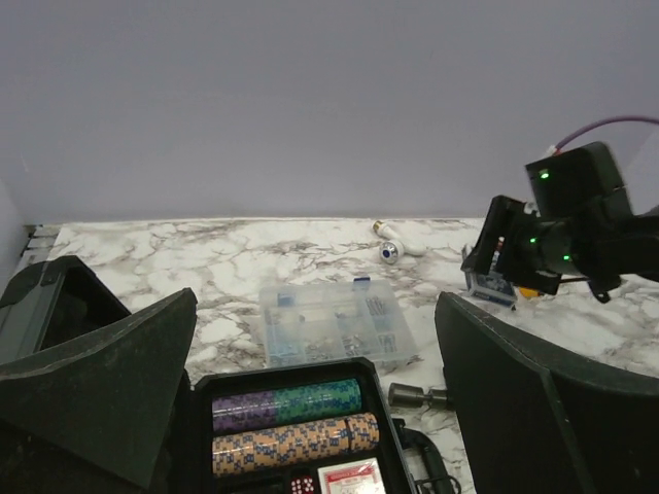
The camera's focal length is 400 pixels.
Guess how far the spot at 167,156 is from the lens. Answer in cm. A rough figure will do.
Looks like 66 centimeters.
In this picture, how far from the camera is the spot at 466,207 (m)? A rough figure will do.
Roughly 0.85 meters.
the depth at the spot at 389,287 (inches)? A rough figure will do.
Close to 24 inches.
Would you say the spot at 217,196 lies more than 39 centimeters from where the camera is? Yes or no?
Yes.
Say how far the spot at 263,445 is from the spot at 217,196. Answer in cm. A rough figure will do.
Looks like 45 centimeters.
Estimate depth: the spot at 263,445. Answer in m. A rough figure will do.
About 0.42 meters.
